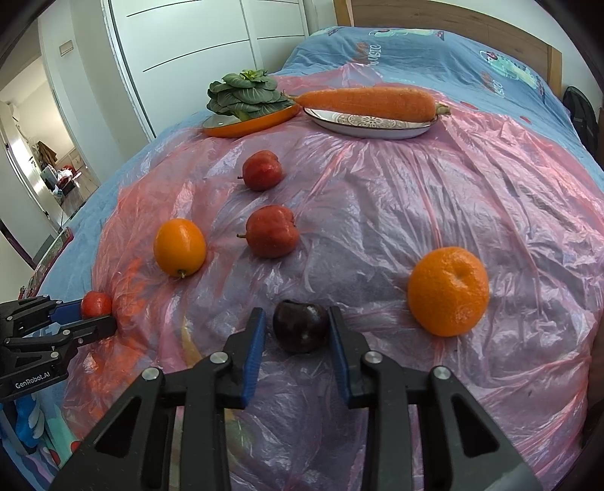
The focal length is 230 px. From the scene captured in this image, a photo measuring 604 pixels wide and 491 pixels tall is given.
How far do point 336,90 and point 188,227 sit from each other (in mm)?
253

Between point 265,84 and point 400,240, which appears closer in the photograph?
point 400,240

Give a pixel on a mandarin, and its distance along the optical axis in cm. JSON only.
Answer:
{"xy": [448, 291], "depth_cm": 8.5}

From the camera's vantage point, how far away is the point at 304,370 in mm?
100

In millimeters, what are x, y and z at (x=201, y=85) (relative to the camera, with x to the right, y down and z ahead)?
(-419, -757, 778)

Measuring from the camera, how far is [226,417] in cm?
9.0

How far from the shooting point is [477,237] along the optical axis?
0.117 m

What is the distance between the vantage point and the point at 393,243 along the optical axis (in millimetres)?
131

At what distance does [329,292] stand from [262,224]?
0.183ft

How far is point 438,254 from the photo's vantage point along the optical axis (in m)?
0.097

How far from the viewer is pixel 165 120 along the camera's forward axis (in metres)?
0.725

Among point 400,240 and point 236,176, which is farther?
point 236,176

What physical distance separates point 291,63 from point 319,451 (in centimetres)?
118.3

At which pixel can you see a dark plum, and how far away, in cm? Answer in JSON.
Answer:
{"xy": [301, 325], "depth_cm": 10.0}

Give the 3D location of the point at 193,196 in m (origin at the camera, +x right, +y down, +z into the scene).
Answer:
(-0.092, -0.052, 0.193)

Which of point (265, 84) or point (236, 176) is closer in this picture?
point (236, 176)

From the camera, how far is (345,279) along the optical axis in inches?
4.93

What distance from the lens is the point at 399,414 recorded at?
4.8 centimetres

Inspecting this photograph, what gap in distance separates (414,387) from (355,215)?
0.375ft
